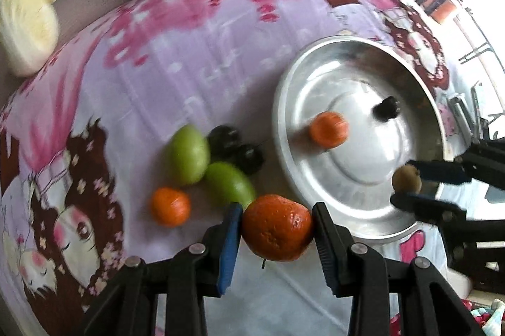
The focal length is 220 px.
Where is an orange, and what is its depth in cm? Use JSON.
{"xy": [276, 227], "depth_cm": 9.6}
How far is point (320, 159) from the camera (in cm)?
21.6
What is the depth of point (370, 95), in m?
0.250
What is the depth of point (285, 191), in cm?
20.3
